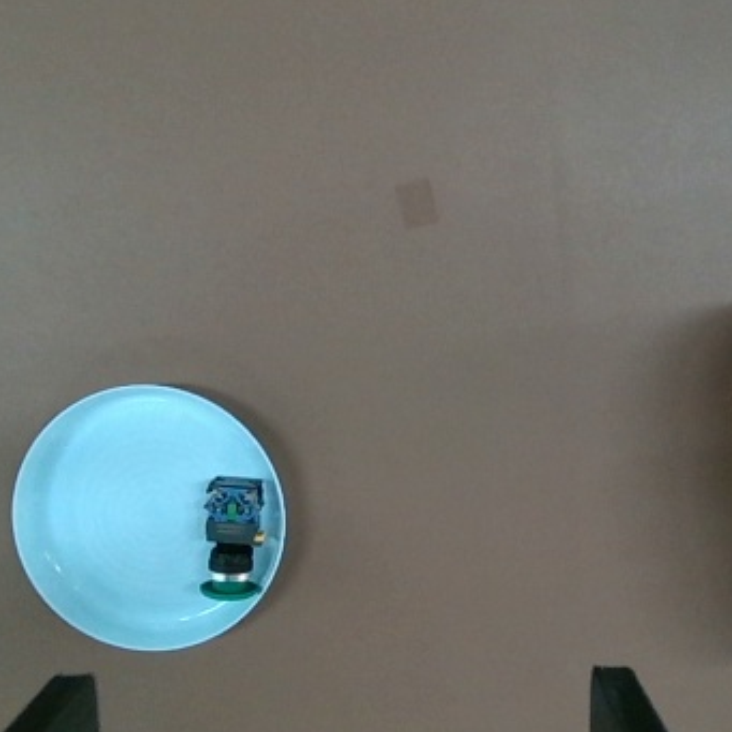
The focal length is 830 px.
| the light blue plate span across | 184 millimetres. |
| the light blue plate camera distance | 573 millimetres. |
